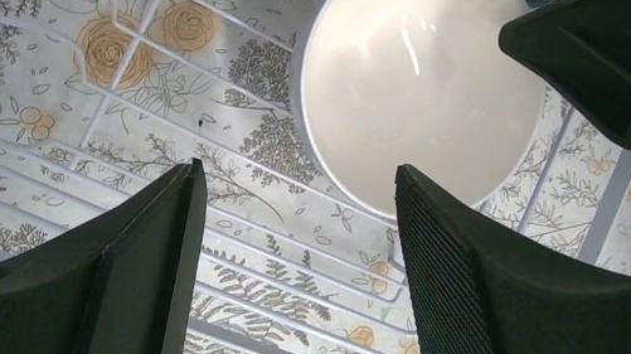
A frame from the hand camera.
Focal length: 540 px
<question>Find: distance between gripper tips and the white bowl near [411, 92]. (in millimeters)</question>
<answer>115 millimeters.</answer>
